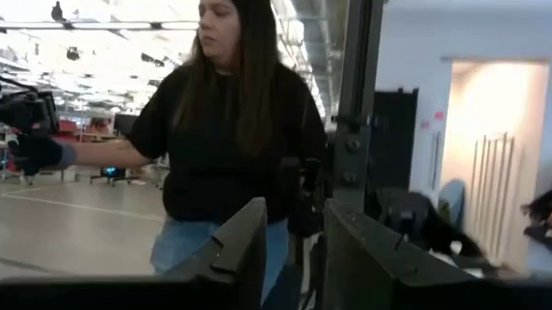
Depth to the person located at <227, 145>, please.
0.83 metres
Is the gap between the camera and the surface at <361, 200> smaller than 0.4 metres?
yes
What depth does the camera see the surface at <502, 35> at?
3.20 metres
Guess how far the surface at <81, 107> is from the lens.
4.79 metres
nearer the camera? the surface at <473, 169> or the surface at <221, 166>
the surface at <221, 166>
